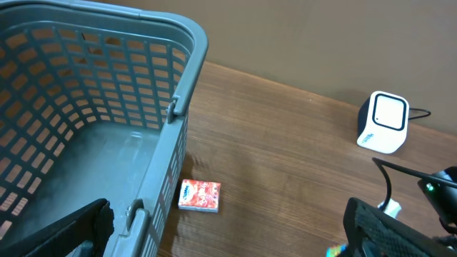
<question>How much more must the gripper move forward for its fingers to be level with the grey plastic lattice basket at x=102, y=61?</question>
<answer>12.4 in</answer>
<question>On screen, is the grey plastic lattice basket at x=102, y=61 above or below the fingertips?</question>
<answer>Above</answer>
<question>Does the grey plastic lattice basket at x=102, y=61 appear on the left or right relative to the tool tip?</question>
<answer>Left</answer>
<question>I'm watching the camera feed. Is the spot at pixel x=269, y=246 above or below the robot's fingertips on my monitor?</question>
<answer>Below</answer>
